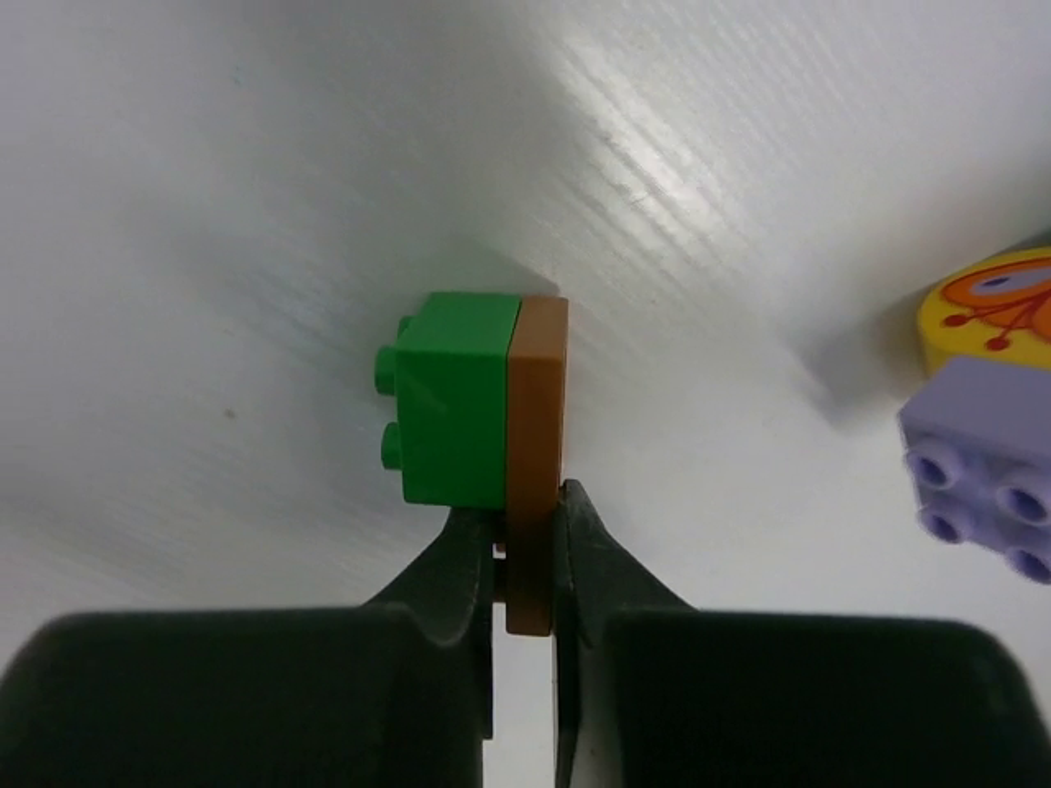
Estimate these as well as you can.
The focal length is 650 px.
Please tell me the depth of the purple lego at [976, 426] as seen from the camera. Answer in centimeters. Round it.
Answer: 11 cm
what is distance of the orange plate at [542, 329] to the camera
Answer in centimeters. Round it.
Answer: 12 cm
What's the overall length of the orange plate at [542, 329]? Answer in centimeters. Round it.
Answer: 7 cm
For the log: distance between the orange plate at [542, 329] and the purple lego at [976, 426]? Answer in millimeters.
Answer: 77 mm
